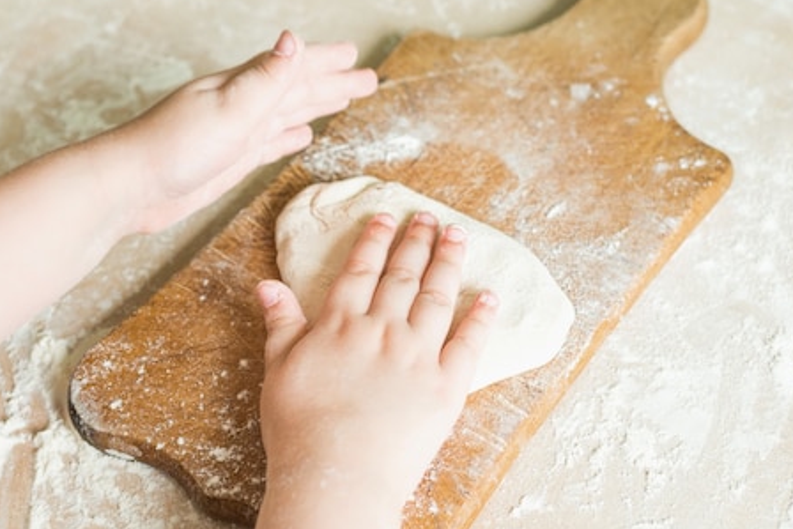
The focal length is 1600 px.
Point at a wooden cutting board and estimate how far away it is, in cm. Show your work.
Position in the image: (480, 158)
Edges: (146, 460), (703, 20)
Apparent span = √((703 - 146)² + (460 - 20)²) = 710 px
Real span ≈ 31.3 cm
Depth = focal length × real span / apparent span = 1600 × 31.3 / 710 = 70.5 cm
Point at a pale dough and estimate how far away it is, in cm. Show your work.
Position in the image: (485, 266)
Edges: (284, 209), (567, 326)
Apparent span = √((567 - 284)² + (326 - 209)²) = 306 px
Real span ≈ 12.8 cm
Depth = focal length × real span / apparent span = 1600 × 12.8 / 306 = 66.9 cm
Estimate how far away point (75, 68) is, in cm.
81.3
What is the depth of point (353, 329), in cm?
62.6
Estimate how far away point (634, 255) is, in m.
0.685
